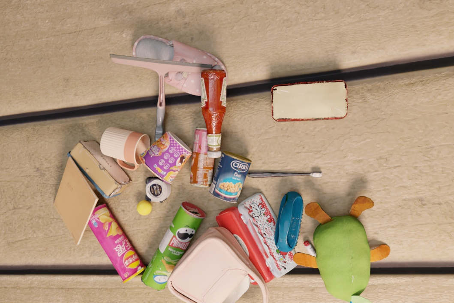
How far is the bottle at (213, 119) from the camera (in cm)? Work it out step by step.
Endpoints: (213, 69), (213, 158)
Actual span ≈ 20.9 cm
Span in the image = 158 - 69 = 89 px
Focal length ≈ 390 px
Depth = focal length * actual span / span in the image = 390 * 20.9 / 89 = 91.6 cm
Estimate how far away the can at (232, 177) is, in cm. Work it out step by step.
Endpoints: (237, 154), (222, 200)
Actual span ≈ 11.7 cm
Span in the image = sqrt((237 - 222)^2 + (200 - 154)^2) = 48 px
Depth = focal length * actual span / span in the image = 390 * 11.7 / 48 = 95.1 cm
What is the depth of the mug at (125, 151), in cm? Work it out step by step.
Endpoints: (101, 135), (149, 147)
Actual span ≈ 13.0 cm
Span in the image = sqrt((149 - 101)^2 + (147 - 135)^2) = 49 px
Depth = focal length * actual span / span in the image = 390 * 13.0 / 49 = 103.5 cm
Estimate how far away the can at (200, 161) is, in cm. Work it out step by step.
Endpoints: (205, 128), (199, 187)
Actual span ≈ 14.8 cm
Span in the image = sqrt((205 - 199)^2 + (187 - 128)^2) = 59 px
Depth = focal length * actual span / span in the image = 390 * 14.8 / 59 = 97.8 cm
